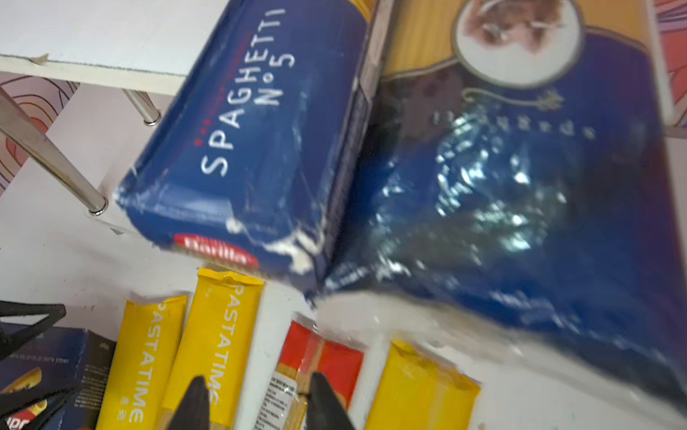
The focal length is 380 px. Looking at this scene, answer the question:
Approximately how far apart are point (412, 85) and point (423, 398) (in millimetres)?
353

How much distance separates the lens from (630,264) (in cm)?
10.6

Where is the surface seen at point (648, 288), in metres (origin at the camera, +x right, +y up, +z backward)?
(0.065, -0.014, -0.105)

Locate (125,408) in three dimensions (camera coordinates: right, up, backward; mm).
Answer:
(-247, -206, -396)

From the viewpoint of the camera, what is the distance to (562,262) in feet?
0.347

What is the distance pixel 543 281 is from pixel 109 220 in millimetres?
512

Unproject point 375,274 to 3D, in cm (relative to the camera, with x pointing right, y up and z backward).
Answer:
(0.7, -1.5, -11.2)

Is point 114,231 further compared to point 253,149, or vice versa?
point 114,231

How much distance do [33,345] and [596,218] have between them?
52.1cm

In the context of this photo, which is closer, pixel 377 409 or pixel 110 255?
pixel 377 409

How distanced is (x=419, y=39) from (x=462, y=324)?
0.098 metres

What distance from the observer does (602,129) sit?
124 mm

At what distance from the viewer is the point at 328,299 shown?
0.118 metres

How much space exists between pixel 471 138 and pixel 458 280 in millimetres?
41

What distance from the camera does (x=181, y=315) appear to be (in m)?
0.457

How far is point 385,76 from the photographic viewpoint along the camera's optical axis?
0.148m

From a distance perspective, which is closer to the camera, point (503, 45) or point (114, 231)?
point (503, 45)

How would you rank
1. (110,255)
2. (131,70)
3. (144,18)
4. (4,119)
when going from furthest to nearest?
(110,255)
(4,119)
(144,18)
(131,70)

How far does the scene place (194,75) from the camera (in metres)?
0.129

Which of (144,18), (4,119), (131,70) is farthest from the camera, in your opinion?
(4,119)

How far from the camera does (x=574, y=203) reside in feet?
0.368

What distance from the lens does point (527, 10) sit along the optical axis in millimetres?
148

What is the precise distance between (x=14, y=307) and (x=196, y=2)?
340 mm
